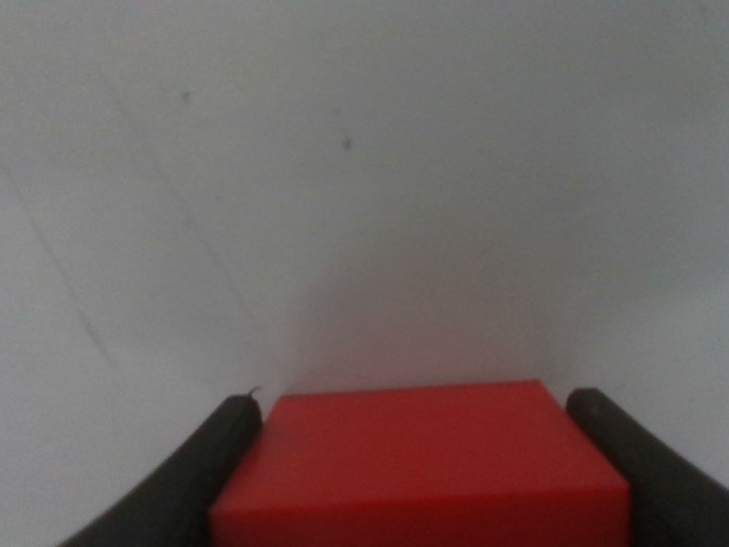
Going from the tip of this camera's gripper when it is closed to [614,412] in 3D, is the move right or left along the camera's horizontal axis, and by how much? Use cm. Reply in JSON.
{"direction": "right", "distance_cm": 3.0}

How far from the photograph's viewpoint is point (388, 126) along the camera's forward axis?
0.461 ft

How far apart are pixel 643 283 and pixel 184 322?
97mm

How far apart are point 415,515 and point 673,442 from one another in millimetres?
80

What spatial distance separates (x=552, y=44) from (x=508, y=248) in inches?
1.69

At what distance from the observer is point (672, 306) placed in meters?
0.147

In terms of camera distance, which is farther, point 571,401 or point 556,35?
point 556,35

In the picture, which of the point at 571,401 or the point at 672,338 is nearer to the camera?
the point at 571,401

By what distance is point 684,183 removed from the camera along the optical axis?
145mm

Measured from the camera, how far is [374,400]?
0.140 metres

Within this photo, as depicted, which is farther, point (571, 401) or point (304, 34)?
point (304, 34)

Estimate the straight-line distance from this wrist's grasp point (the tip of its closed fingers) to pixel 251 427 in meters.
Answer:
0.028

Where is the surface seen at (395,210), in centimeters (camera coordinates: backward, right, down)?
(-14.2, 0.6, -1.3)

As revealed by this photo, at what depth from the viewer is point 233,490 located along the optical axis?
98 mm

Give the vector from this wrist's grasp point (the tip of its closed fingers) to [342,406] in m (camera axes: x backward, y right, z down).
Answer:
(-0.019, -0.013, -0.005)

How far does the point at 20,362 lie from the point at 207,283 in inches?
1.54

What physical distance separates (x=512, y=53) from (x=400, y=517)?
0.310 feet

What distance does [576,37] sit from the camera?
0.142m

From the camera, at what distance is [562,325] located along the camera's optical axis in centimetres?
14.6

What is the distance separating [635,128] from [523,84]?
0.085 feet

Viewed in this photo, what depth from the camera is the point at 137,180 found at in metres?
0.138

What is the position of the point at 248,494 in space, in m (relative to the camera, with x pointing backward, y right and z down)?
(-0.098, -0.016, 0.031)

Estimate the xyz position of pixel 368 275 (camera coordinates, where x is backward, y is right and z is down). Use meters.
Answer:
(-0.142, 0.001, 0.000)

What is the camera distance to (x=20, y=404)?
0.456 feet

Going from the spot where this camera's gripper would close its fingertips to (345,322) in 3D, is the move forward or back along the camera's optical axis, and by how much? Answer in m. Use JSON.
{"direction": "forward", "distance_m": 0.024}
